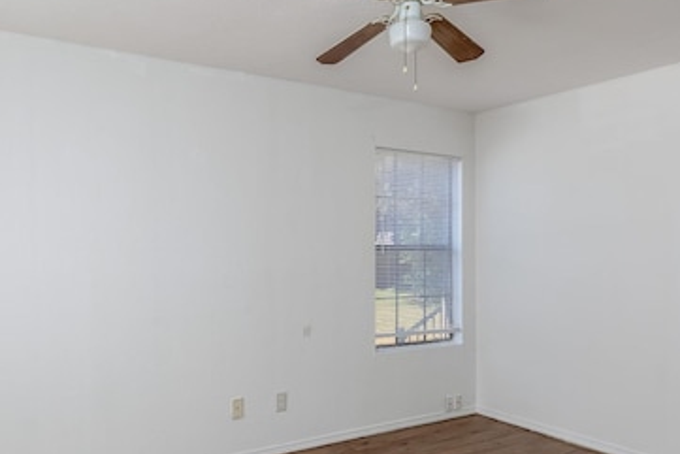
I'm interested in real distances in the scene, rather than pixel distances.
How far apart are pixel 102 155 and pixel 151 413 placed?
1499 millimetres

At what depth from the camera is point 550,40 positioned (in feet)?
11.1

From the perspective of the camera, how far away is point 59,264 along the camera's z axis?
3.18 meters

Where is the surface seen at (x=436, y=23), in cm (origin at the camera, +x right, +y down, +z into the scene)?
(39, -83, 260)

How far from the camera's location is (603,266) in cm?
424

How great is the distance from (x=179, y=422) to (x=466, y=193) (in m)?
2.88

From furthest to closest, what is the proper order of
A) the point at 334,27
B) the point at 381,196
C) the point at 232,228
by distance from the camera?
the point at 381,196, the point at 232,228, the point at 334,27

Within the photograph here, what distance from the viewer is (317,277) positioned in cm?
421

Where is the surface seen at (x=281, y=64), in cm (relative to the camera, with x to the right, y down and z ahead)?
(-36, -97, 374)

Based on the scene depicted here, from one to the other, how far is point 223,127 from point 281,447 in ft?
6.91

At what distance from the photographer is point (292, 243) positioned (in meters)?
4.10

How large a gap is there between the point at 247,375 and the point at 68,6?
2323mm

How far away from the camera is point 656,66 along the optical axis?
12.9ft

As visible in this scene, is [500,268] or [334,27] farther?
[500,268]

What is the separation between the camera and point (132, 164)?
11.4ft

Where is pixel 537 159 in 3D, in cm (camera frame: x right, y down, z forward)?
(145, -49, 469)

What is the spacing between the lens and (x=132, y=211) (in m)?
3.45

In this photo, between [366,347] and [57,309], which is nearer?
[57,309]

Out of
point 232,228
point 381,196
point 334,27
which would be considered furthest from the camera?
point 381,196

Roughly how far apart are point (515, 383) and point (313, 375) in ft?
5.45

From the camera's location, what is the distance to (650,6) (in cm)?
297

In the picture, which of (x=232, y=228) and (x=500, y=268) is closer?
(x=232, y=228)

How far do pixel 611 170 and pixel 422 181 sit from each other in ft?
4.37
